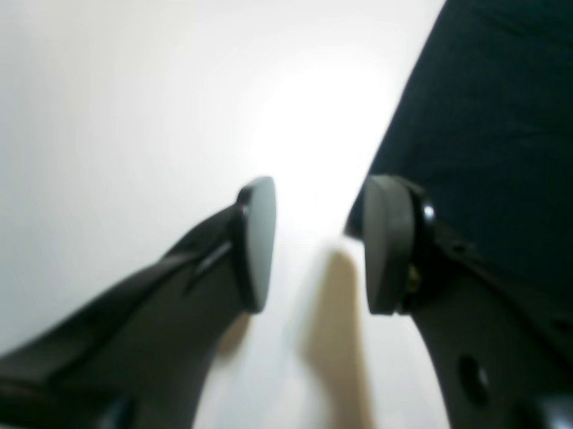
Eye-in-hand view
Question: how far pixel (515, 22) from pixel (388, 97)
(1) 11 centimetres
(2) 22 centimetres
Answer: 1

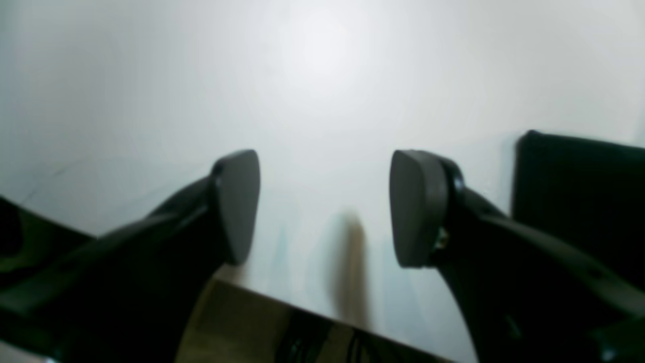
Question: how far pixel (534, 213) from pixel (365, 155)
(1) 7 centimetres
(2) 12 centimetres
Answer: 2

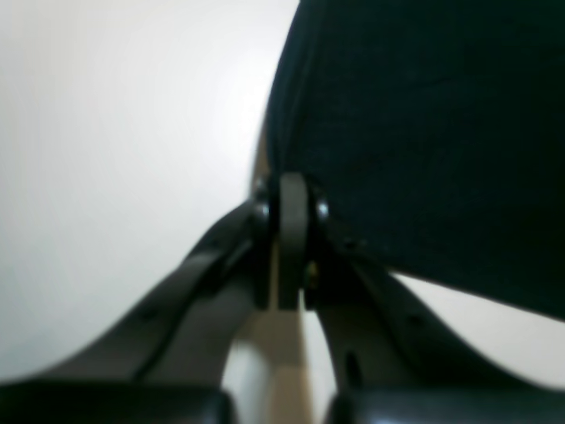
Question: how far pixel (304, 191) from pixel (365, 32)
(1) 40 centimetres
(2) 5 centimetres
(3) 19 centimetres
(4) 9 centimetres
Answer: 4

